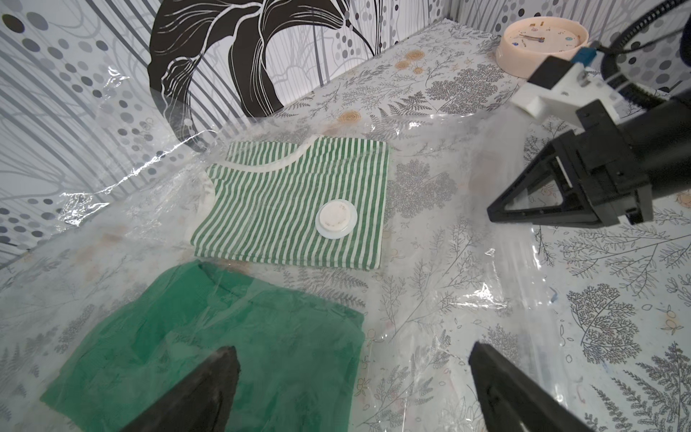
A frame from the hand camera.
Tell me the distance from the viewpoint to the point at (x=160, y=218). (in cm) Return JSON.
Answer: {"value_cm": 36.2}
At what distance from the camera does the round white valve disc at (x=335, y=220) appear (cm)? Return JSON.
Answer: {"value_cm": 31.1}
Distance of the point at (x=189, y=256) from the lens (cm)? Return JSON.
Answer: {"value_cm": 32.0}
